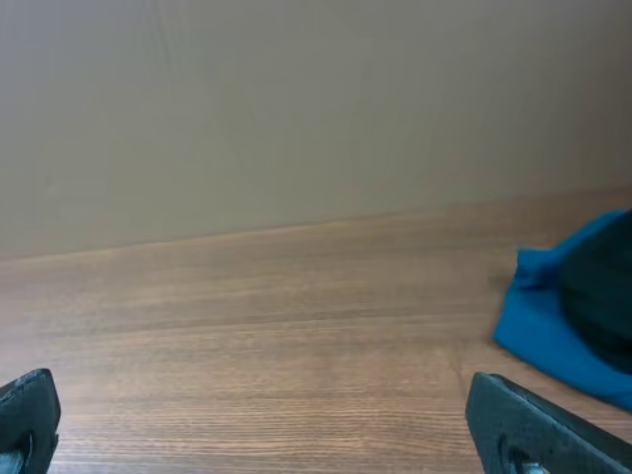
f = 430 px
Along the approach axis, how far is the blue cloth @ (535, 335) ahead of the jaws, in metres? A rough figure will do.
0.21 m

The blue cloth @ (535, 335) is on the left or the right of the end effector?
right

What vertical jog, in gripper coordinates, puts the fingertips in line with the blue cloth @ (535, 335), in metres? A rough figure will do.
0.15 m down

